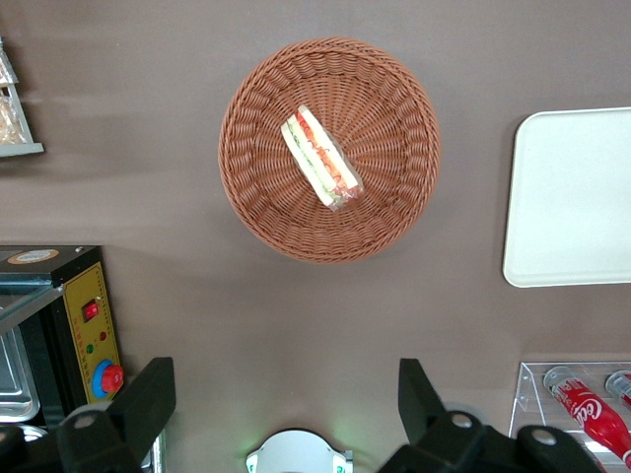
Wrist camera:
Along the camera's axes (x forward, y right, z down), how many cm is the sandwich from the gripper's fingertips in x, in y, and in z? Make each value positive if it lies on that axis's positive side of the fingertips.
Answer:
(29.7, 1.8, -14.9)
